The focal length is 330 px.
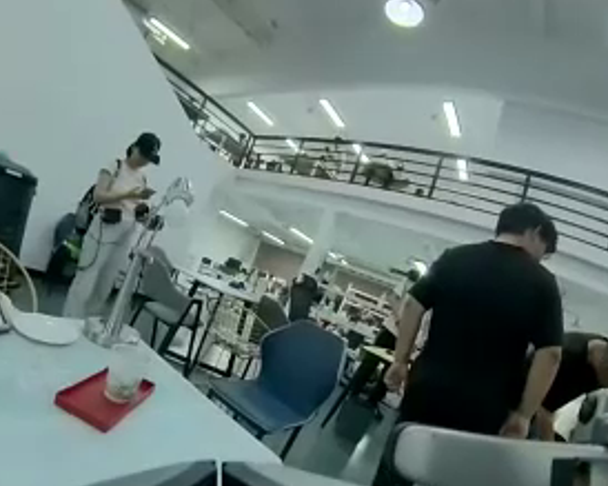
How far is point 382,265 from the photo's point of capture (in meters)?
4.771

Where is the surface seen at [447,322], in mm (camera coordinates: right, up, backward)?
(519, -270, -1185)

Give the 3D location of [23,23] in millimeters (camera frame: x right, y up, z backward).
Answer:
(-2305, 2116, -2117)

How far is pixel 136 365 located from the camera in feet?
1.561

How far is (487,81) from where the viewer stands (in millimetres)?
4290

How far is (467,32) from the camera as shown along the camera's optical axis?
4.079m

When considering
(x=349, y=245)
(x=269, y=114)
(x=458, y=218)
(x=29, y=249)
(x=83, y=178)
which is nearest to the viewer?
(x=29, y=249)

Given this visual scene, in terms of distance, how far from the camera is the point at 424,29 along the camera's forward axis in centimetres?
432.9

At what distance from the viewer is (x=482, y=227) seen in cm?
414.4

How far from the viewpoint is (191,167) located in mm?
4041

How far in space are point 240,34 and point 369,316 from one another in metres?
4.861

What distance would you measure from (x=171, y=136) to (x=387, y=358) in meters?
3.289

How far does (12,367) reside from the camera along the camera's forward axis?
39.2cm

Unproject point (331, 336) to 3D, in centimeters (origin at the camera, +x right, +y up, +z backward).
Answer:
(14.0, -43.5, -156.9)

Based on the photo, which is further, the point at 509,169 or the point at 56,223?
the point at 509,169

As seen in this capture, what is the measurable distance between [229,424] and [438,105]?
17.570ft

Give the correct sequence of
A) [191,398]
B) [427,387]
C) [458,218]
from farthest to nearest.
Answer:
[458,218] > [427,387] > [191,398]

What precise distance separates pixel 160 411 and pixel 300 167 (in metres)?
5.431

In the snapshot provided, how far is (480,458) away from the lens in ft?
0.375

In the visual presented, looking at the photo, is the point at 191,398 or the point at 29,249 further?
the point at 29,249

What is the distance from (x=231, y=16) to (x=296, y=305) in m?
4.639

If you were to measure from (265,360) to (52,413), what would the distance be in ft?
4.253

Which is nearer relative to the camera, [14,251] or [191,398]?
[191,398]
